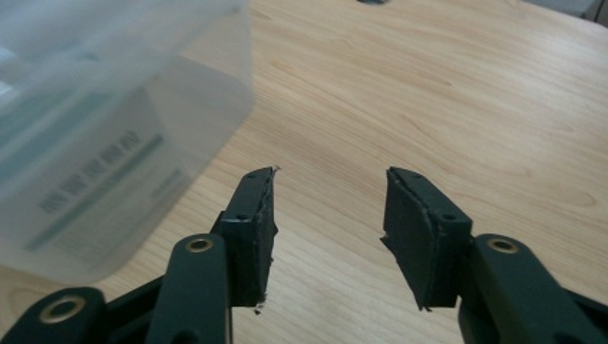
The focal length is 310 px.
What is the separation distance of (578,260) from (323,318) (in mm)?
158

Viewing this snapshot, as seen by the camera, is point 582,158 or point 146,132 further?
point 582,158

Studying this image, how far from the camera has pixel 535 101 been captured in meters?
0.26

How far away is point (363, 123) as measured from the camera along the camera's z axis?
0.23 meters

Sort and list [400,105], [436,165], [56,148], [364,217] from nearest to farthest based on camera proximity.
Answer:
[56,148], [364,217], [436,165], [400,105]

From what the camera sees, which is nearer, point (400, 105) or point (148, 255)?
point (148, 255)

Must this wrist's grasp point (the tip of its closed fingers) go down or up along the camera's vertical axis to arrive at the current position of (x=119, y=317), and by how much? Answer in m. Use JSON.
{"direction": "down", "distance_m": 0.022}

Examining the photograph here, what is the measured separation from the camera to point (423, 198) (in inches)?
3.21

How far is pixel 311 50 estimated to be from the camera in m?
0.28

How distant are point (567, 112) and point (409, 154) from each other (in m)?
0.15

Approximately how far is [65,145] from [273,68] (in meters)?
0.18

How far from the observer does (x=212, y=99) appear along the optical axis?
0.588ft

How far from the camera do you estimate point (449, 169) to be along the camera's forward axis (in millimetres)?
216

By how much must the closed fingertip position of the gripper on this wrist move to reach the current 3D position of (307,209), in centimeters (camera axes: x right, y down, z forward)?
(-0.6, 1.7, 8.1)

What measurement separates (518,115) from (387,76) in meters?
0.11

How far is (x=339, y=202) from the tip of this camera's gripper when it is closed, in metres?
0.09

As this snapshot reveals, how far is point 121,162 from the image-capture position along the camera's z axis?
137 mm

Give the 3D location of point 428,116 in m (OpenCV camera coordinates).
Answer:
(0.097, -0.043, 0.241)

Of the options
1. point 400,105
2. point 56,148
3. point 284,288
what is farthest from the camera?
point 400,105

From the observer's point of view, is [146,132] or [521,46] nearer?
[146,132]

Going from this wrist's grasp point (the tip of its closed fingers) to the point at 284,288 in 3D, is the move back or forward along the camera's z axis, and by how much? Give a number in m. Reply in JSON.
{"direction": "forward", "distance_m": 0.055}

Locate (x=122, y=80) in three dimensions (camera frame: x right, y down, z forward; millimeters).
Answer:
(-69, -35, 118)

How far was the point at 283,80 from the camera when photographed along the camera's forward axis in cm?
25.3

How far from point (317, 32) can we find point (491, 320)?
0.924ft

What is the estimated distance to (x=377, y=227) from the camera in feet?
0.62

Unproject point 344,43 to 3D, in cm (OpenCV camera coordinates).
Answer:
(3.8, -11.7, 28.5)

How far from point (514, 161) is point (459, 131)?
4.2cm
